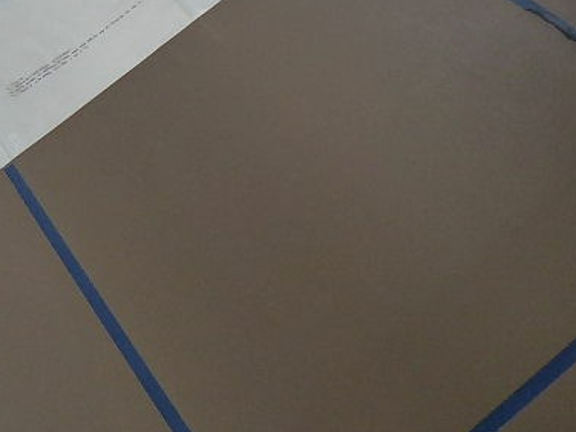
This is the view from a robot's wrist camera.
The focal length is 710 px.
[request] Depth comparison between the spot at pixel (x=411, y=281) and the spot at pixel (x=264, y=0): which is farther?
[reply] the spot at pixel (x=264, y=0)
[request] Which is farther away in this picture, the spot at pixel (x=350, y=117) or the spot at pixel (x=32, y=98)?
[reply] the spot at pixel (x=32, y=98)
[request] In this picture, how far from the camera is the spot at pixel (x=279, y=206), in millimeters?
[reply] approx. 532 mm
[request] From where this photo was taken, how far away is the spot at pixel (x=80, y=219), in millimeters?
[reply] approx. 558 mm
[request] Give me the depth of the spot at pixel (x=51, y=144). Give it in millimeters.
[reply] approx. 593 mm
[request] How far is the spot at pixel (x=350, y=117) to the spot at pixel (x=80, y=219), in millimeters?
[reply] approx. 227 mm
